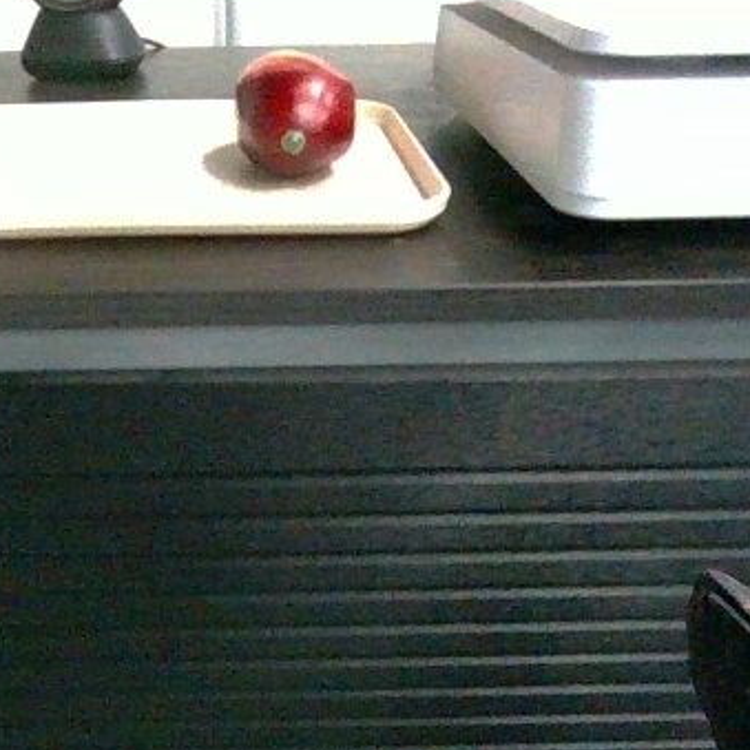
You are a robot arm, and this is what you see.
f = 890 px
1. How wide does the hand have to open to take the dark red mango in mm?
approx. 58 millimetres
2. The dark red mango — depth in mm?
approx. 425 millimetres
